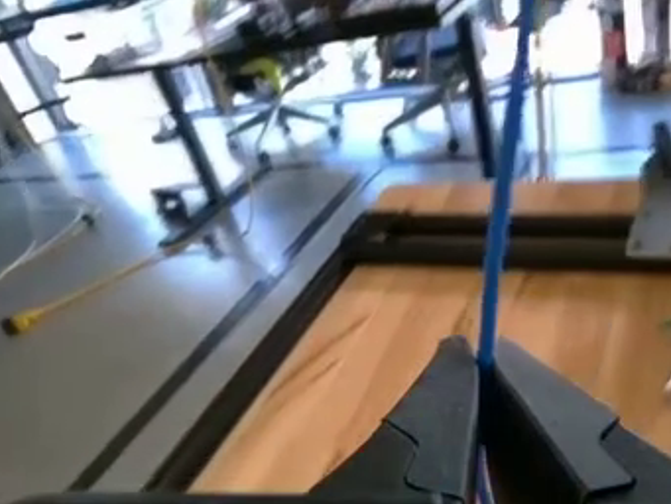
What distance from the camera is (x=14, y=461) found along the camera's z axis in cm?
184.3

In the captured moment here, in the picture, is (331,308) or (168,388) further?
(168,388)

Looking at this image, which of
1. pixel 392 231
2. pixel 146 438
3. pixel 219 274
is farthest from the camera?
pixel 219 274

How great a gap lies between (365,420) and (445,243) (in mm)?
201

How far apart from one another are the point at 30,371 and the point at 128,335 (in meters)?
0.331

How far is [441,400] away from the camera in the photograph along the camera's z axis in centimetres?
7.8

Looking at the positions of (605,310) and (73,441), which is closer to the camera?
(605,310)

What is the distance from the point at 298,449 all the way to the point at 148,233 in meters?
2.558

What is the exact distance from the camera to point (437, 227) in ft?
2.030

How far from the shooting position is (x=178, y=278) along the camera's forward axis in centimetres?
246.4

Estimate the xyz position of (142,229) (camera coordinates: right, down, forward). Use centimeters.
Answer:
(-83.3, -9.7, 290.8)

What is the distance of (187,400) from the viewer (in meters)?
1.839

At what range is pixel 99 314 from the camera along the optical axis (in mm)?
2401

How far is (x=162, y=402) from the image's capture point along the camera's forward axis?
1.866 metres

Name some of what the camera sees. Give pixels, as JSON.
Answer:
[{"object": "blue strand", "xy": [496, 237]}]

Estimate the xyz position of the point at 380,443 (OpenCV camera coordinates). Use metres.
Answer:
(0.005, 0.021, 0.068)

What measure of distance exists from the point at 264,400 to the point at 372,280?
6.17 inches

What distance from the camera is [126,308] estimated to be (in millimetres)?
2383
